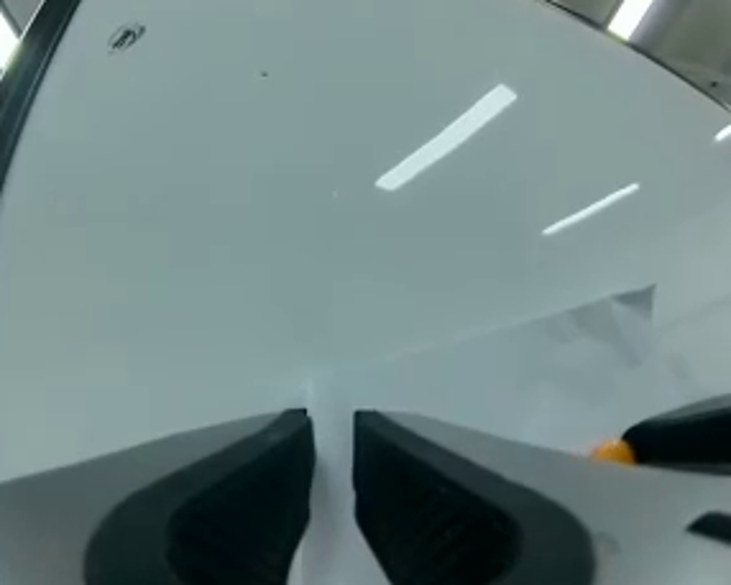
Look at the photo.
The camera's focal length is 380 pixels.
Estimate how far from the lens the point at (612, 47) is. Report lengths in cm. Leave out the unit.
37.1
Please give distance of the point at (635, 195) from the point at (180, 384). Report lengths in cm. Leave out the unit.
30.1
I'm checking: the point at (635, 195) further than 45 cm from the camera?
No.
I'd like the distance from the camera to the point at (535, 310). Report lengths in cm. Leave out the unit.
16.1
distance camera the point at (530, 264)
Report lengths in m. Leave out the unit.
0.174
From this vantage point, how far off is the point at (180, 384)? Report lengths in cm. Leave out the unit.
11.0
